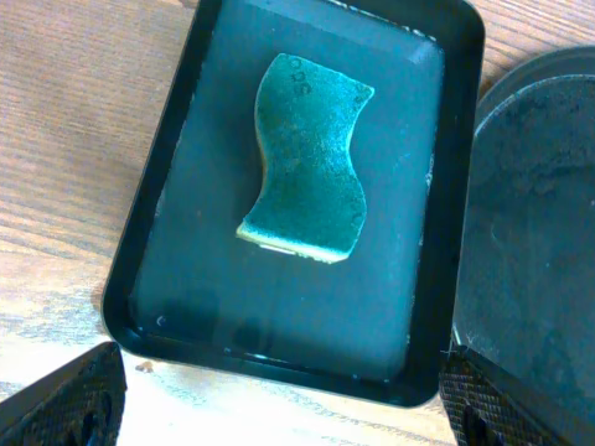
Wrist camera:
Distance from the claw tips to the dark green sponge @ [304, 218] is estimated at 5.5 in.
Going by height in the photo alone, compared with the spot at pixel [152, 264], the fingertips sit lower.
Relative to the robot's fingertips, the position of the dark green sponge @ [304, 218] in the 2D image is higher.
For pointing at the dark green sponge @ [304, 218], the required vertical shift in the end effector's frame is down.
